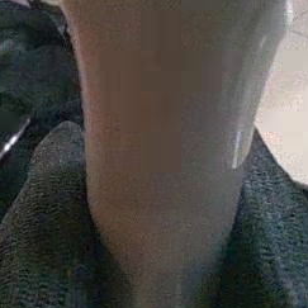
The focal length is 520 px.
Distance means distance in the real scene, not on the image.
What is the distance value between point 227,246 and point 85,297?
21 millimetres

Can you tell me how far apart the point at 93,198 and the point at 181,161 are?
0.048ft

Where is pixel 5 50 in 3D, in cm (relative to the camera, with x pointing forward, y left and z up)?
(107.1, 31.7, 22.1)

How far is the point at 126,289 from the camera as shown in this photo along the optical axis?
7.0cm

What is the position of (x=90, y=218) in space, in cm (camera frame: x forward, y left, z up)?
(6.9, 0.9, -0.9)

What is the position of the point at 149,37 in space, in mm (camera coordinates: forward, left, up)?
(62, 1, 14)

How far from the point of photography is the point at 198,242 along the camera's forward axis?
0.064 metres

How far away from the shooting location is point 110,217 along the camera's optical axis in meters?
0.065

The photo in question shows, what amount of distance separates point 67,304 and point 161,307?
0.051 ft

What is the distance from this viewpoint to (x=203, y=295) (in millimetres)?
74

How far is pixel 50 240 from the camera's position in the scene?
6.4 centimetres

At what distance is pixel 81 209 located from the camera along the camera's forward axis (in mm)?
69

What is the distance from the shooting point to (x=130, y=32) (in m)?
0.062

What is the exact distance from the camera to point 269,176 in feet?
0.246

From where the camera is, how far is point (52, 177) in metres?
0.073

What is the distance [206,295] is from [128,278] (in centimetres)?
1.3
